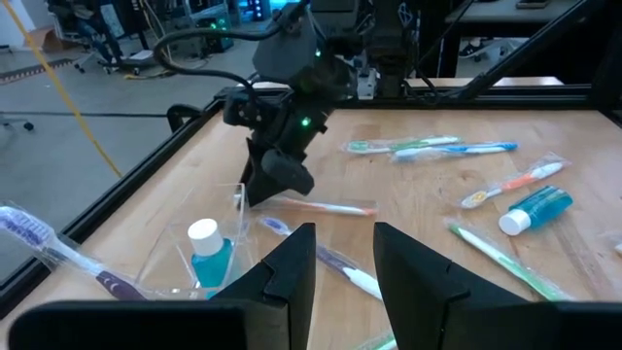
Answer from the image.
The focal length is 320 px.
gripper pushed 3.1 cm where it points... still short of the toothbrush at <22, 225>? yep
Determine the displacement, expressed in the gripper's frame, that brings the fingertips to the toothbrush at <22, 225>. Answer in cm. left 17.3 cm; down 2.9 cm; forward 5.8 cm
